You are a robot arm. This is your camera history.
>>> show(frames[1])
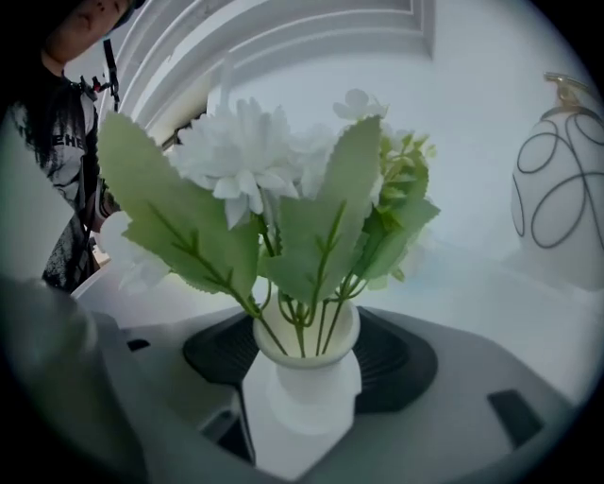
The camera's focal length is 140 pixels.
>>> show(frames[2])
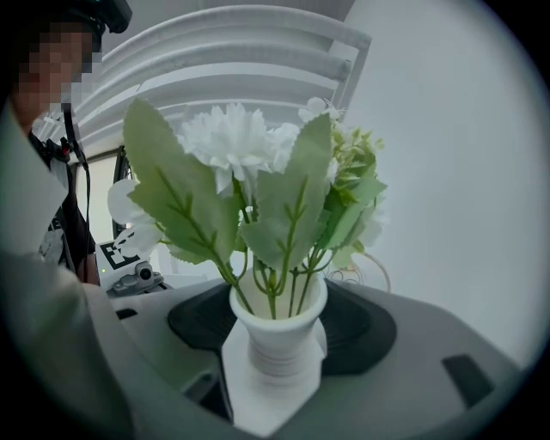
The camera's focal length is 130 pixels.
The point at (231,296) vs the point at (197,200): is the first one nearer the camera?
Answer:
no
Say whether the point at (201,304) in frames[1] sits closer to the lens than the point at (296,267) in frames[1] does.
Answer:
no
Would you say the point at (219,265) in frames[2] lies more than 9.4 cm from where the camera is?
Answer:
no
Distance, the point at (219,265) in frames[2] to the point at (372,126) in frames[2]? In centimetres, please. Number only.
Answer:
58.0
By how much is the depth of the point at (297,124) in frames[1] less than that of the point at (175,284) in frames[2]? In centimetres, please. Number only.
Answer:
13.3
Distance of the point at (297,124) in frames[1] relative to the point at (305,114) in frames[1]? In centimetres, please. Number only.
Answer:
4.6
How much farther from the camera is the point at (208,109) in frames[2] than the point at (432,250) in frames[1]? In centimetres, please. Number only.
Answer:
30.0
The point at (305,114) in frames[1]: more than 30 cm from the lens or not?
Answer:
yes
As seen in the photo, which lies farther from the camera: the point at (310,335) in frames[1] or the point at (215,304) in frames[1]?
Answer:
point at (215,304) in frames[1]
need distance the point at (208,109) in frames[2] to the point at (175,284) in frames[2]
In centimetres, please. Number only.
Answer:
110.3
